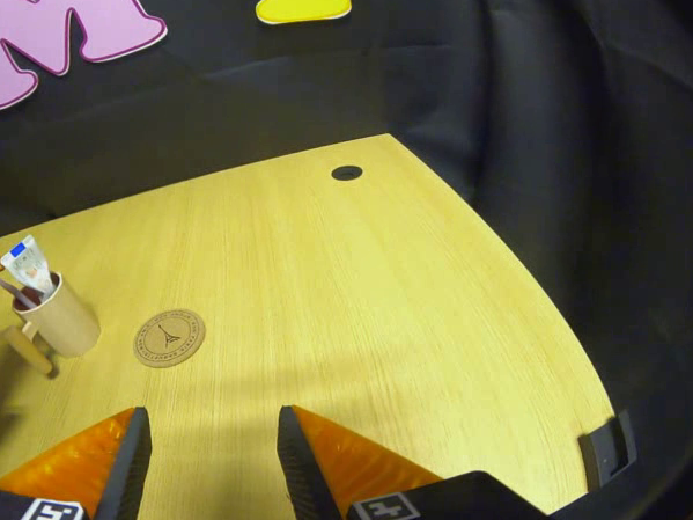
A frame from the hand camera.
In this picture, how far from the camera is the point at column 54, row 464?
0.07 metres

Estimate depth: the point at column 367, row 408.
0.29 metres

Where along the depth axis is the point at column 489, row 220, counting from the camera?
0.74 metres

Looking from the camera, how much further away is the point at column 442, row 89 than the point at column 74, row 34?
0.30 metres

In terms of distance to the camera, which is greater: the point at column 97, row 368 or the point at column 171, row 207?
the point at column 171, row 207

what is distance between the point at column 97, row 368 and the point at column 171, row 207
0.38 metres

